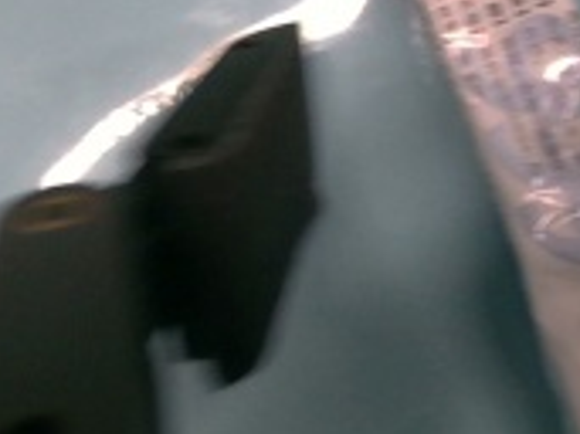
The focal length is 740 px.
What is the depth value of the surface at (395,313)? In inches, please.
4.3 inches
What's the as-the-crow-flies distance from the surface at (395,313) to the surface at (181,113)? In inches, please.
1.8 inches
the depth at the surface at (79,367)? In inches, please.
2.3 inches
